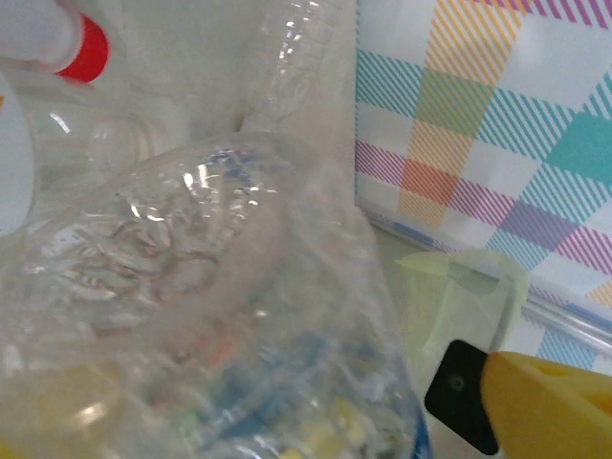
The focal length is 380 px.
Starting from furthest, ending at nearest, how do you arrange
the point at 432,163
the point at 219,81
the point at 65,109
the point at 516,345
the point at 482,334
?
the point at 516,345 > the point at 432,163 > the point at 482,334 > the point at 219,81 > the point at 65,109

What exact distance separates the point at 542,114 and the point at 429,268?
0.715 ft

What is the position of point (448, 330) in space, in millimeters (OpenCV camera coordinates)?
(148, 99, 372)

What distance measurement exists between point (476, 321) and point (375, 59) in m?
0.343

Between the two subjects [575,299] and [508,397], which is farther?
[575,299]

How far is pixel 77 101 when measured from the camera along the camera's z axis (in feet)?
0.650

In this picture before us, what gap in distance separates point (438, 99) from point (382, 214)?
340mm

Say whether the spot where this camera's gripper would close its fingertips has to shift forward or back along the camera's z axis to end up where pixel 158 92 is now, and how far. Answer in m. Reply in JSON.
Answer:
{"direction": "forward", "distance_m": 0.147}

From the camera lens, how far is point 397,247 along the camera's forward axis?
0.809m

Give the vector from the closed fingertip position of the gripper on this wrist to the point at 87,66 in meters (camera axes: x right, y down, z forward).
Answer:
(-0.096, -0.109, 0.074)

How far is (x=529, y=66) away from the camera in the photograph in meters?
0.388

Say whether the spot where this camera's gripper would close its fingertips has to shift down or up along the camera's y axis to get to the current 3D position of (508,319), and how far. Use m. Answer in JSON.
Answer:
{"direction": "down", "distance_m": 0.055}

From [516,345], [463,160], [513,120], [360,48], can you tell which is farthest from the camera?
[516,345]

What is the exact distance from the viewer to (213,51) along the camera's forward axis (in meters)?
0.264

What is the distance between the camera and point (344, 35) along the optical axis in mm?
419

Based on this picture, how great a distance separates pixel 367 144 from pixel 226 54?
39.7 cm

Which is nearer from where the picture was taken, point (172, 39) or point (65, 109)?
point (65, 109)

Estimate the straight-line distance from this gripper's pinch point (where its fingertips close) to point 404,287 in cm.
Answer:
34.9

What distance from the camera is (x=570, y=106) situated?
1.305 ft

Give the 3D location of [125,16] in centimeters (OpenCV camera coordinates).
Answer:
(-9.4, -11.5, 20.0)

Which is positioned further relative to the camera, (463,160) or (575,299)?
(575,299)

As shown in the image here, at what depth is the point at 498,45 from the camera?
38.8 cm

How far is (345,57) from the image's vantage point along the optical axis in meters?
0.445

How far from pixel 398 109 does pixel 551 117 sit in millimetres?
189

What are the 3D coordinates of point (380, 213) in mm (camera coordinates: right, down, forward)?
(169, -36, 799)

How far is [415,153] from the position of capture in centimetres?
59.0

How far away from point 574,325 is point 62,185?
82.6cm
